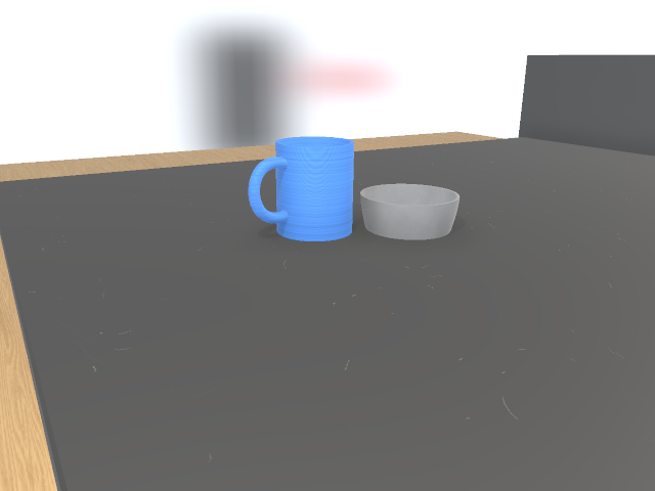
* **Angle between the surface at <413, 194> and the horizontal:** 82°
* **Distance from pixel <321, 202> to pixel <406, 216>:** 7.6 centimetres
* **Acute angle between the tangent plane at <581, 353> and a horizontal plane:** 0°
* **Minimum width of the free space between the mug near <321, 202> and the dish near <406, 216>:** 0.9 centimetres
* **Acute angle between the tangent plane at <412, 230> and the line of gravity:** 13°
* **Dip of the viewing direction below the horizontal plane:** 18°
